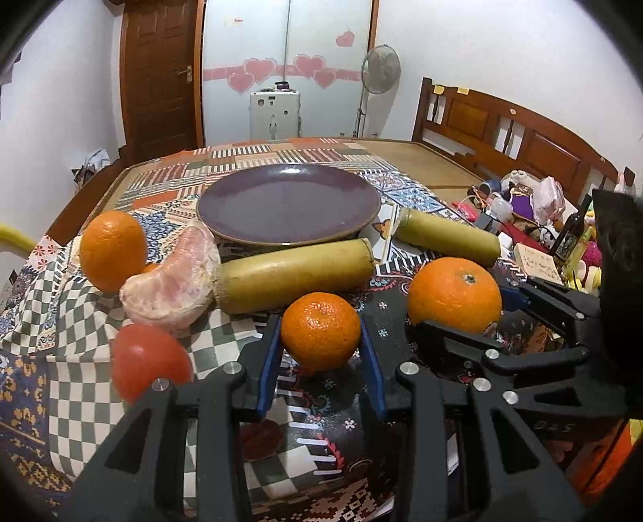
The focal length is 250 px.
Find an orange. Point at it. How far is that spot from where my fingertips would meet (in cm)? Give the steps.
Where the fingertips would meet: at (321, 323), depth ≈ 13.1 cm
Orange: at (320, 325), depth ≈ 9.9 cm
Ahead = object depth - fingertip depth = 9.9 - 13.1 = -3.2 cm
Right of the fingertips ≈ -0.1 cm
Down from the fingertips ≈ -0.7 cm
Straight-line distance = √(ahead² + right² + down²) = √((-3.2)² + (-0.1)² + (-0.7)²) = 3.3 cm
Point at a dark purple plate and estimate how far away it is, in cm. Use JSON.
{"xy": [273, 205], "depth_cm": 25.9}
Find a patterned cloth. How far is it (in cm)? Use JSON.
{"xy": [320, 468], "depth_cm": 8.8}
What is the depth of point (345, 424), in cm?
10.5
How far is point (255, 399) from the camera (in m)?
0.067
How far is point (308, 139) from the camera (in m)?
1.272
